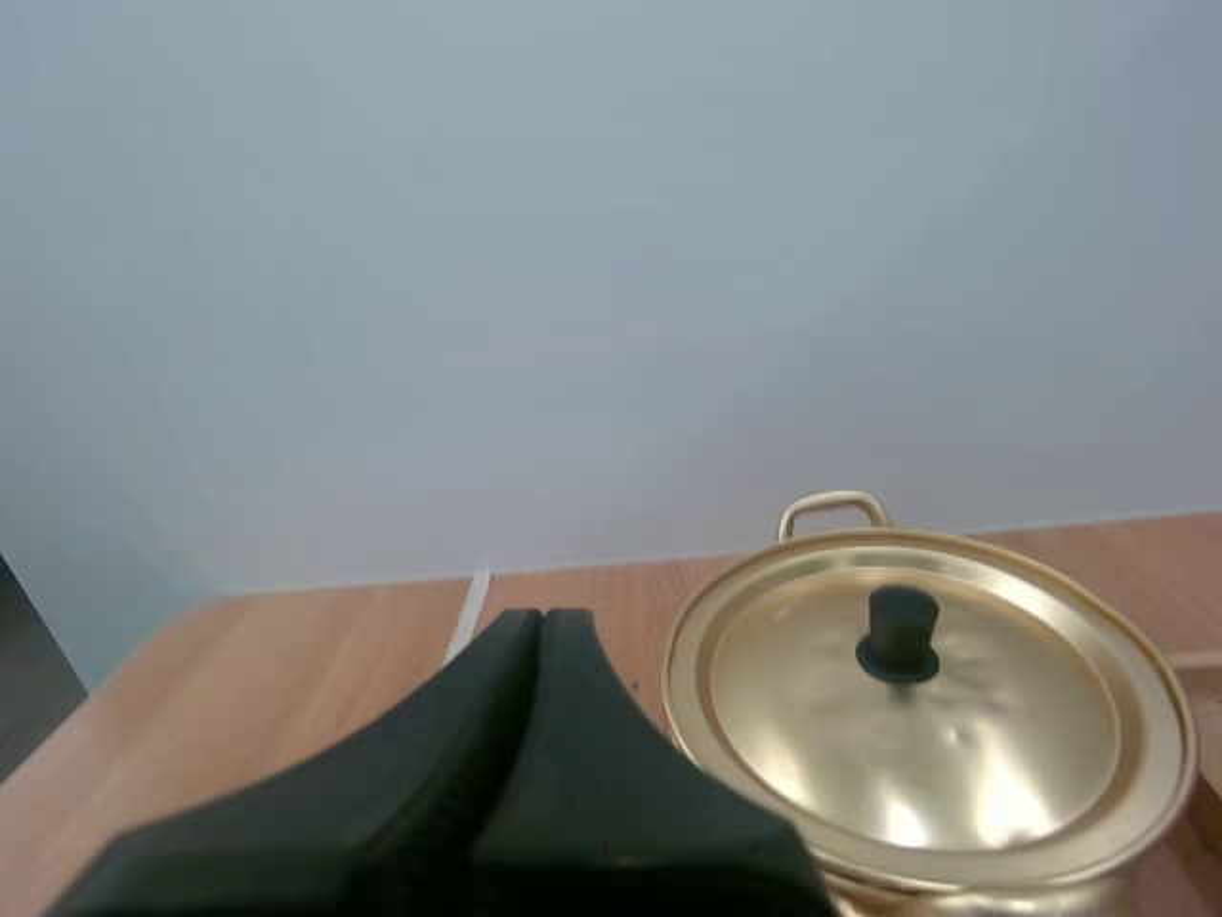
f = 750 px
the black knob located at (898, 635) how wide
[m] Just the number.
0.022

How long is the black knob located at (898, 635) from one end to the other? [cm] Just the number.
3.3

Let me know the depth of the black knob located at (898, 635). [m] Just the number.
0.247

